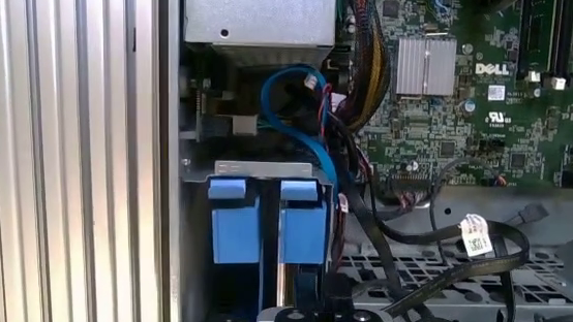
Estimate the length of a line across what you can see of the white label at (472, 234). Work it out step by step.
Physical size ≈ 1.5 cm
Edge pixels: (461, 237), (488, 231)
Apparent size = √((488 - 461)² + (237 - 231)²) = 28 px
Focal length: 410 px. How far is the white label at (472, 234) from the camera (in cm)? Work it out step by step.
Depth = focal length × physical size / apparent size = 410 × 1.5 / 28 = 22.0 cm
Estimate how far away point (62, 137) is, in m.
0.339
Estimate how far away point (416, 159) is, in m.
0.322
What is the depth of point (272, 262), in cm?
21.3
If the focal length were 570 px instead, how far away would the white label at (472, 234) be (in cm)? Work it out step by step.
Depth = focal length × physical size / apparent size = 570 × 1.5 / 28 = 30.5 cm
